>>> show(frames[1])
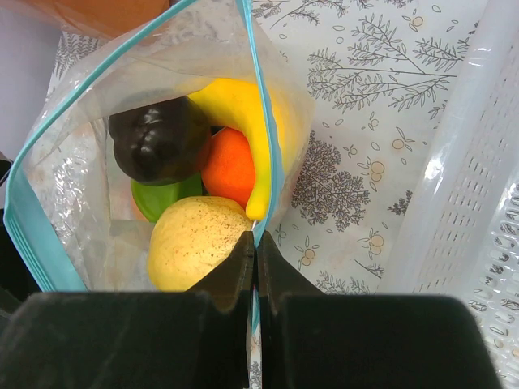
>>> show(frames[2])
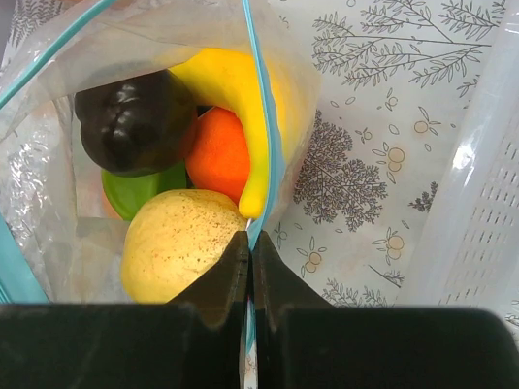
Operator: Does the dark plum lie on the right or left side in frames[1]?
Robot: left
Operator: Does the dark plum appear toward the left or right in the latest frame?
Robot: left
